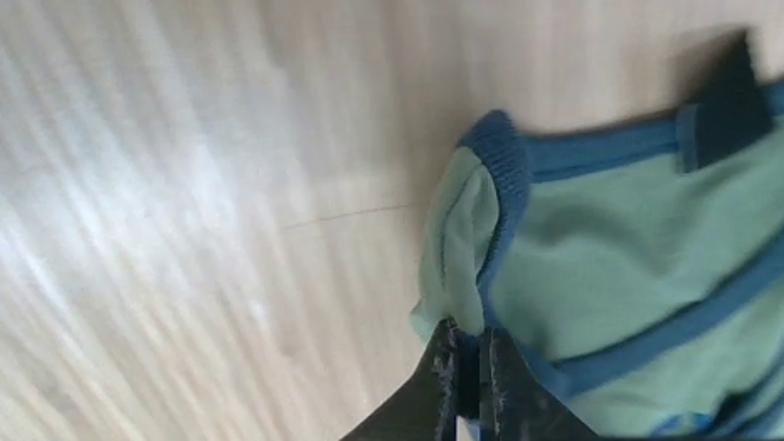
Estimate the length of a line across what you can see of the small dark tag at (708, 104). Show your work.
Physical size ≈ 2.9 cm
Edges: (679, 114), (761, 87)
Size in pixels = sqrt((761 - 679)^2 + (114 - 87)^2) = 86 px
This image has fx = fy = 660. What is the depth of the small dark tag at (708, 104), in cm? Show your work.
Depth = focal length * physical size / size in pixels = 660 * 2.9 / 86 = 22.3 cm
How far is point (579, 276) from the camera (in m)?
0.241
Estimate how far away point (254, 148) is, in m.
0.172
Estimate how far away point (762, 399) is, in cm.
32.8
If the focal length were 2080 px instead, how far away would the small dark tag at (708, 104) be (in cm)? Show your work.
Depth = focal length * physical size / size in pixels = 2080 * 2.9 / 86 = 70.1 cm
